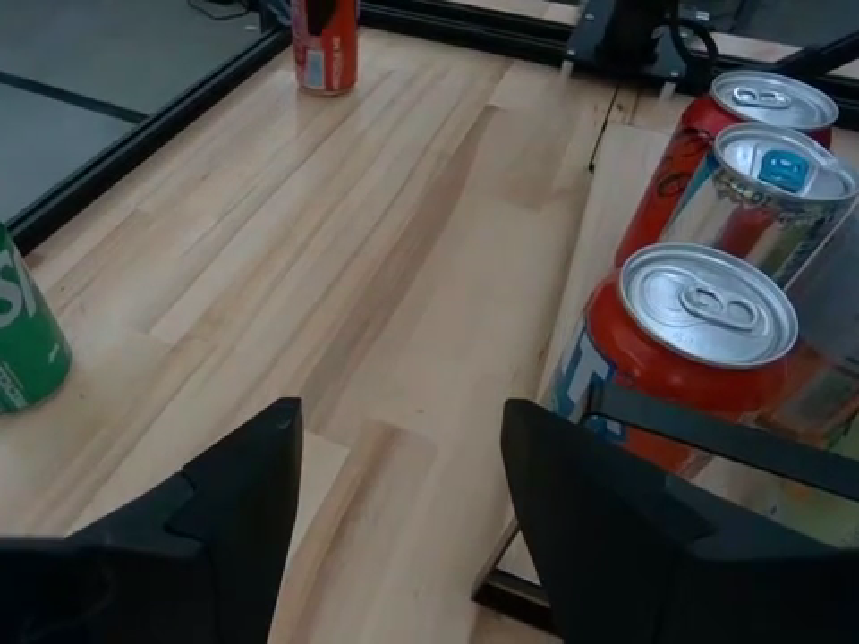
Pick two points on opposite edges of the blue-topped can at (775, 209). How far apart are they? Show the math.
Physical size ≈ 5.2 cm
Opposite edges: (699, 169), (825, 236)
Size in the image = √((825 - 699)² + (236 - 169)²) = 143 px
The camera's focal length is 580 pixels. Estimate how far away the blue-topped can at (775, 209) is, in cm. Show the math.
Depth = focal length × physical size / size in the image = 580 × 5.2 / 143 = 21.1 cm
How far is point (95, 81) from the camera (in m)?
2.290
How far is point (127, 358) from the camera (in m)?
0.376
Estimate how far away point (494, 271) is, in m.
0.436
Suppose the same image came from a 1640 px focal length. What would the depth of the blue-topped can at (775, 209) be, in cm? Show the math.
Depth = focal length × physical size / size in the image = 1640 × 5.2 / 143 = 59.6 cm
